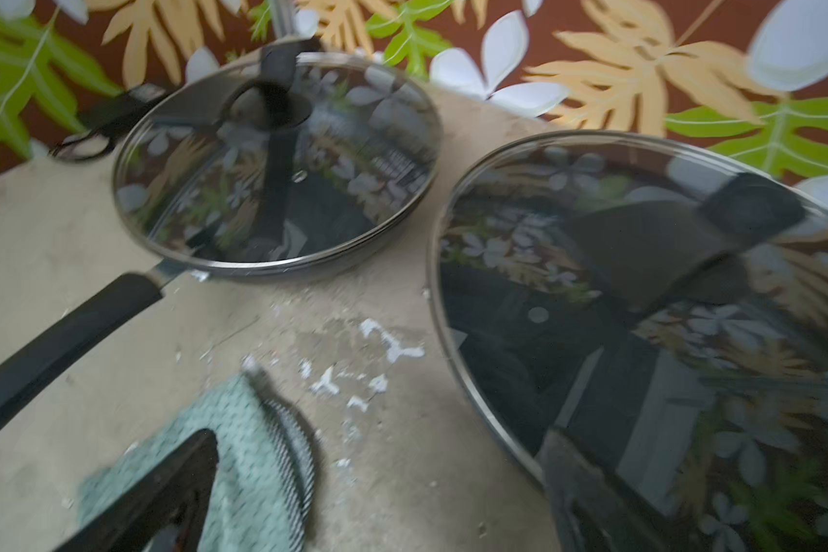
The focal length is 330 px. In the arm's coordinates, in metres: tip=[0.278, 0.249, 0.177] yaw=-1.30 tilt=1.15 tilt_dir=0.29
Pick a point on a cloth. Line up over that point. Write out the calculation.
Cloth: at (263, 484)
Spot straight below the gripper: (384, 505)
Offset right in the image ≈ -0.084 m
Offset up in the image ≈ 0.010 m
Image right, in the arm's axes = (cos(yaw), sin(yaw)) = (cos(-1.30), sin(-1.30)) = (0.267, -0.964)
Image up, in the arm's axes = (-sin(yaw), cos(yaw)) = (0.964, 0.267)
Move = offset right · image right + offset up · image up = -0.084 · (0.267, -0.964) + 0.010 · (0.964, 0.267) = (-0.013, 0.084) m
New position = tip + move = (0.278, 0.249) + (-0.013, 0.084) = (0.265, 0.333) m
Length of the move = √((-0.013)² + 0.084²) = 0.085 m
Lined up already (within 0.02 m)? 0.085 ≥ 0.02, so no
